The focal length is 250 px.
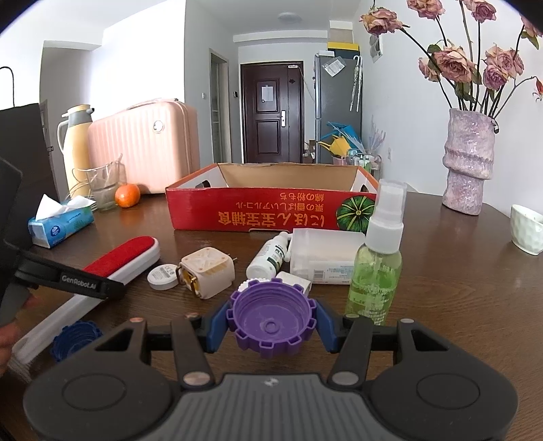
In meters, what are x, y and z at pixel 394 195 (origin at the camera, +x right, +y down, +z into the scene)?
(0.068, -0.028, 0.127)

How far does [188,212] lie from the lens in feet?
1.208

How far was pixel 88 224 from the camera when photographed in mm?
439

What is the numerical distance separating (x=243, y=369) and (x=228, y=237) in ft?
0.719

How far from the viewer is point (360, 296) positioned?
0.154 metres

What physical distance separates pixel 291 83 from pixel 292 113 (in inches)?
23.69

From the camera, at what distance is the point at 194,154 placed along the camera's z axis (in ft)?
1.993

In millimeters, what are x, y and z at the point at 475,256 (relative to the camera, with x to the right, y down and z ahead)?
(309, 17, 293)

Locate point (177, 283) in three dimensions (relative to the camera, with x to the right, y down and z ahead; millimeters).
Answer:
(-103, 42, 258)

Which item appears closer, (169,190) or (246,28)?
(169,190)

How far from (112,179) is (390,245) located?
629mm

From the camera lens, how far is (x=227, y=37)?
3.111m

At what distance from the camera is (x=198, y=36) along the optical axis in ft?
7.380

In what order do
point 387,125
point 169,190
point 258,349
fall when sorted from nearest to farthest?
point 258,349 < point 169,190 < point 387,125

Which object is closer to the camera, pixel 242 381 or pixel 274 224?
pixel 242 381

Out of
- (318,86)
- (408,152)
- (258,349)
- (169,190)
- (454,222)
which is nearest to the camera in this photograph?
(258,349)

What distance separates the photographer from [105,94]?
91.67 inches

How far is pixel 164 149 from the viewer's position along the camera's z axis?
516 millimetres

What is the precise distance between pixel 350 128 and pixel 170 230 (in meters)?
2.425

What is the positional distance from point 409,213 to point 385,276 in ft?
1.218

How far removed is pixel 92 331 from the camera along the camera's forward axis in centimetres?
16.8

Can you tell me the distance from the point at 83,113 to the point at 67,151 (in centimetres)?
12.5

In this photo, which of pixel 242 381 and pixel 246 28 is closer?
pixel 242 381
